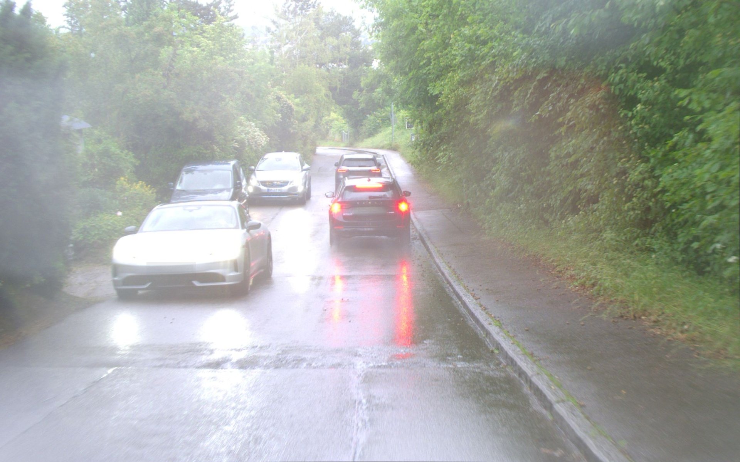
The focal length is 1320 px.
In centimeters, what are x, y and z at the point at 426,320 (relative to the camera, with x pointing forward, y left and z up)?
(1600, -72, -113)

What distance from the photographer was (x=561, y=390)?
9632 millimetres

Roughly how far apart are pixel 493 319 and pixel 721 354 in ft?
15.1

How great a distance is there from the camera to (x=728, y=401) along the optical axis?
8685 millimetres

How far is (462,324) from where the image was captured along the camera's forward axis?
15.6 metres

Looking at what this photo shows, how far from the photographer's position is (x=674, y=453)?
731cm

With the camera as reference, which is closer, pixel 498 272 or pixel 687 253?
pixel 687 253

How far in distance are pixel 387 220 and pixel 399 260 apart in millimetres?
2249

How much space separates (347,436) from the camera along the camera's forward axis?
8832 millimetres

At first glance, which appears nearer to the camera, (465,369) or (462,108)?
(465,369)

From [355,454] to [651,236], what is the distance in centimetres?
925

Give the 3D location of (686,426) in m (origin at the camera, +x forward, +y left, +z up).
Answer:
(8.01, -1.93, -1.20)

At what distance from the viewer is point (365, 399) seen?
10.4 meters

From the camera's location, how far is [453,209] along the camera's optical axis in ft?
125

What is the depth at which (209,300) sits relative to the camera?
19038mm

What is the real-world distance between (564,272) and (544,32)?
3733 mm

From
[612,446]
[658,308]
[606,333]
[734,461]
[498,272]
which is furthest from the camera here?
[498,272]

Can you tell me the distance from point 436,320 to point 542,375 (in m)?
5.26

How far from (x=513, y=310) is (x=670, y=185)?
7.68 feet

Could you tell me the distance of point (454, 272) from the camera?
72.3ft

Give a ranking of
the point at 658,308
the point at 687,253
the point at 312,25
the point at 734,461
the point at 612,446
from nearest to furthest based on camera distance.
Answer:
the point at 734,461
the point at 612,446
the point at 658,308
the point at 687,253
the point at 312,25

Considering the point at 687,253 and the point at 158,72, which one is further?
the point at 158,72

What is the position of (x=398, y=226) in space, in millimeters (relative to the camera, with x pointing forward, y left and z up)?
(27293, -646, -7)
